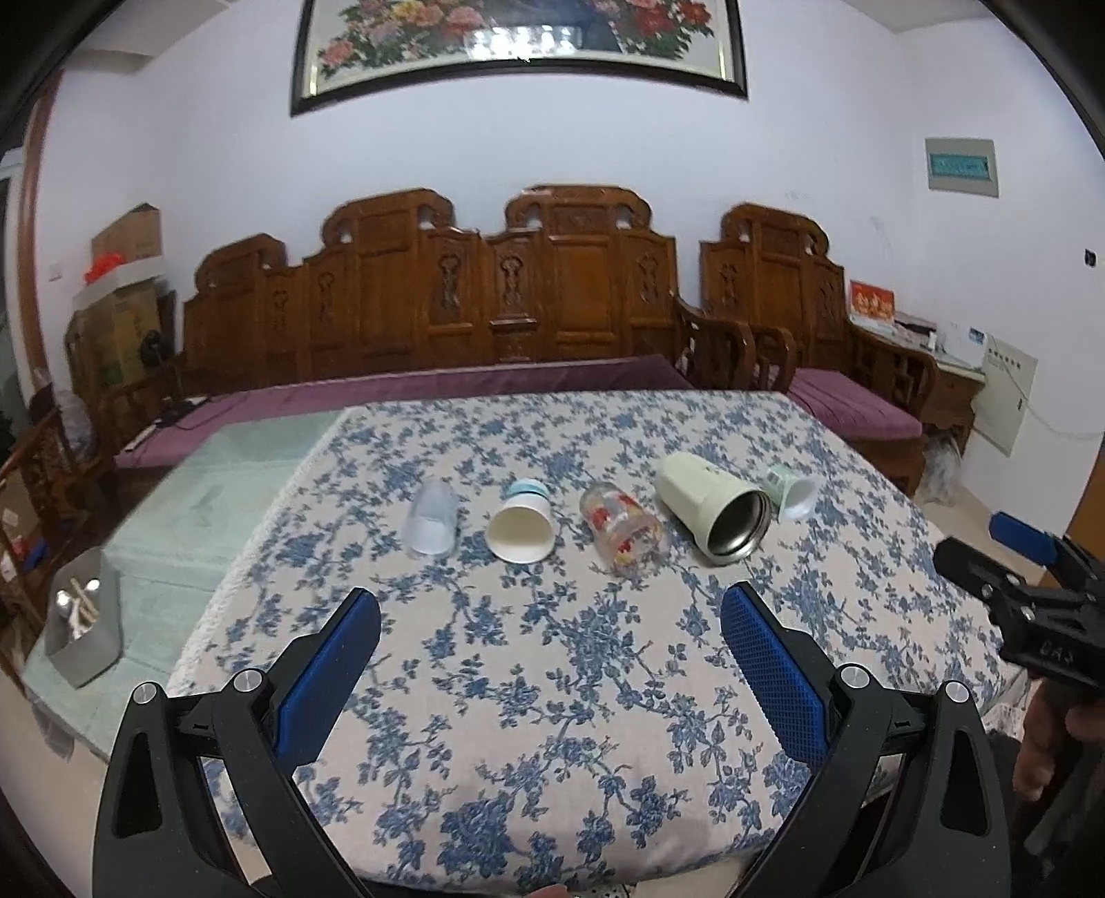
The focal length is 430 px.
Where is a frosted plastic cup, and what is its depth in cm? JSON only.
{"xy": [431, 519], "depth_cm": 43.6}
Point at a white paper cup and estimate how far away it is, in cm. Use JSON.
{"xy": [519, 535], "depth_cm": 43.1}
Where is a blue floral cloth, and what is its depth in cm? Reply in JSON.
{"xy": [550, 721], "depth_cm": 28.3}
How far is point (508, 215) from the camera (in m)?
1.30
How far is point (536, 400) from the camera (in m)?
0.83
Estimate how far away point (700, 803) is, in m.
0.21
